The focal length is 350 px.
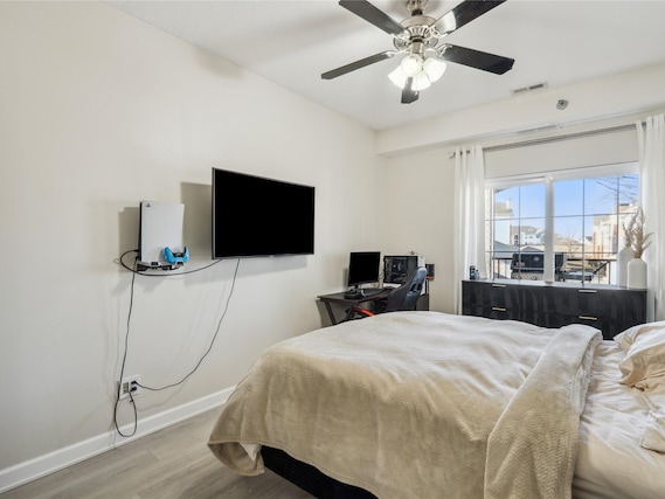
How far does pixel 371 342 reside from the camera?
1.94 meters

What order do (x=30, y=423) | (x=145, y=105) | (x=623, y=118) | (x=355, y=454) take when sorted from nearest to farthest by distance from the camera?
(x=355, y=454) → (x=30, y=423) → (x=145, y=105) → (x=623, y=118)

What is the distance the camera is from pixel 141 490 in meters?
1.83

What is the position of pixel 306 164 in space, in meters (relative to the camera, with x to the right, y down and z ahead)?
(-0.26, -0.88, 3.60)

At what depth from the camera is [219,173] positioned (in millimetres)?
2581

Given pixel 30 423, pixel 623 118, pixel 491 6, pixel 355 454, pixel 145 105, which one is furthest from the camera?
pixel 623 118

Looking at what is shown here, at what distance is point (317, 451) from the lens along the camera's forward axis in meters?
1.47

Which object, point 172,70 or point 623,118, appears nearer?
point 172,70

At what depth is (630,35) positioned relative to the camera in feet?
7.91

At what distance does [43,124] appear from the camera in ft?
6.48

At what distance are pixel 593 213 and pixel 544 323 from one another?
123cm

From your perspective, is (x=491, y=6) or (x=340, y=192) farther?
(x=340, y=192)

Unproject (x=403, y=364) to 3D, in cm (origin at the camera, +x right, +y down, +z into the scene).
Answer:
(32, 51, 155)

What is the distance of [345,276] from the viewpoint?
13.4ft

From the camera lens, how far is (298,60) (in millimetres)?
2836

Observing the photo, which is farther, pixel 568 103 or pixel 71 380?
pixel 568 103

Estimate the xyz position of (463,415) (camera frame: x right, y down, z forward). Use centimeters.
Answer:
(45, 57, 118)

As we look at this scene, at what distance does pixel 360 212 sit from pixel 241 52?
86.7 inches

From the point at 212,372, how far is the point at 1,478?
122cm

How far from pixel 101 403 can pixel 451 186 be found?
3849mm

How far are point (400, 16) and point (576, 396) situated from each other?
91.1 inches

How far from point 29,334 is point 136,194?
982mm

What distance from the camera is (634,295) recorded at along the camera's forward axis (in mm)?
2842
